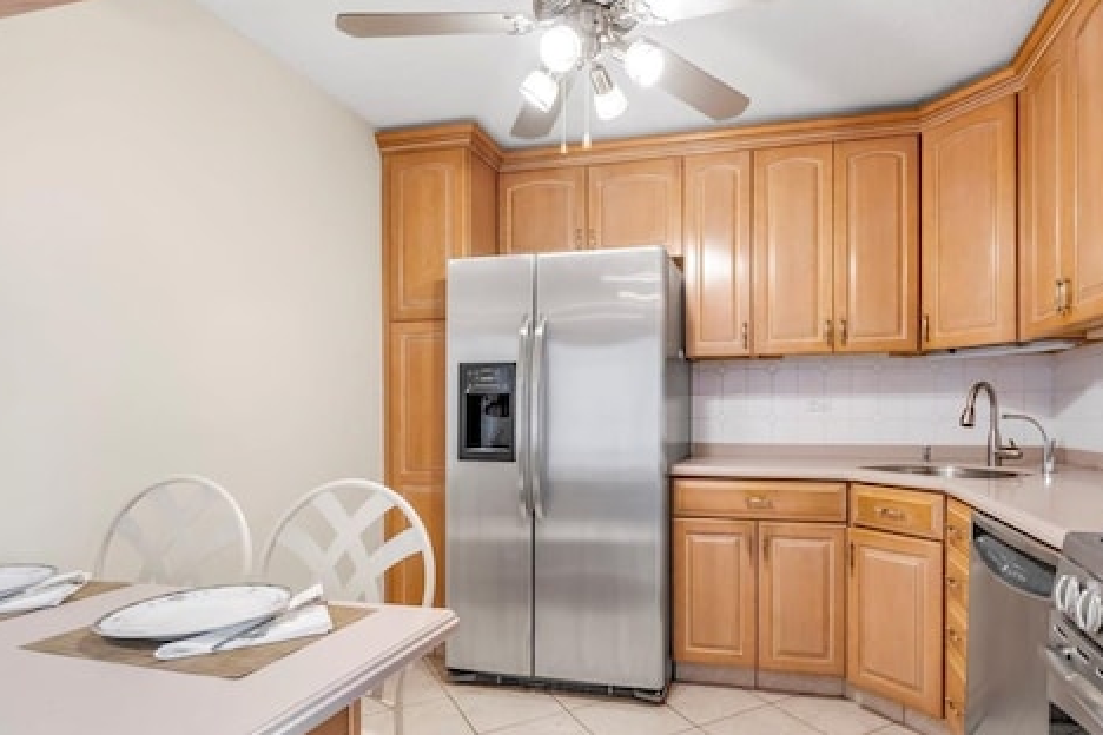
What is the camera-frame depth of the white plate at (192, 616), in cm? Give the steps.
Opposite edges: (96, 634), (289, 590)
Physical size parallel to the image plane: about 30.4 cm
Size in pixels = sqrt((289 - 96)^2 + (634 - 590)^2) = 198 px
Focal length: about 650 px
Depth = focal length * physical size / size in pixels = 650 * 30.4 / 198 = 99.8 cm
